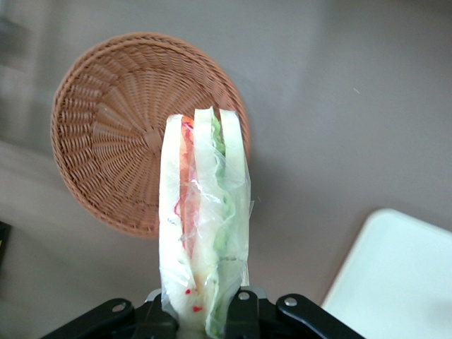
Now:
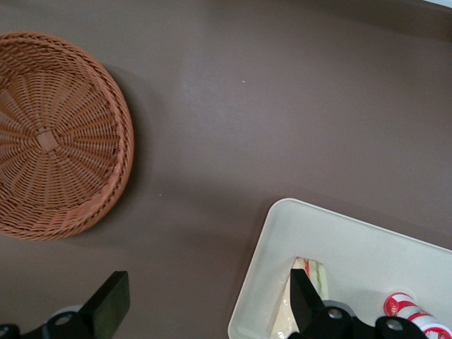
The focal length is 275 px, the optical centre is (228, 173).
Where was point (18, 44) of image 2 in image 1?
[139, 44]
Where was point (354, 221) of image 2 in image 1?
out of view
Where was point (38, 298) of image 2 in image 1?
[134, 284]
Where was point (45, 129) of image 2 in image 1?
[153, 129]
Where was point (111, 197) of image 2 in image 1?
hidden
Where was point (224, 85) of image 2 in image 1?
[335, 92]
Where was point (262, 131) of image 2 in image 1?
[368, 141]
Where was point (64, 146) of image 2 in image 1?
hidden
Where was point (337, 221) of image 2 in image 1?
[434, 233]
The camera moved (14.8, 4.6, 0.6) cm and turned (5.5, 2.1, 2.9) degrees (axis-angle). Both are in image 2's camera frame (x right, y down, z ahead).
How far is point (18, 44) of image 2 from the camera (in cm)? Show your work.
In image 1: (139, 44)
Lens distortion: small
With the camera's turn undone = (139, 44) rotated by (-5.5, -2.1, -2.9) degrees = (126, 78)
Parallax in x = 126 - 18 = 108 px
Pixels from centre = 126 - 228 = -102 px
Depth = (focal length · move right - pixels from centre · move ahead) / parallax = (275 · 14.8 - (-102) · 0.6) / 108 = (4070 - (-61.2)) / 108 = 4131.2 / 108 = 38.3 cm
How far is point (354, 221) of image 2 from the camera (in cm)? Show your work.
In image 1: out of view, so can't triangulate
Depth by eye ≈ 43.1 cm
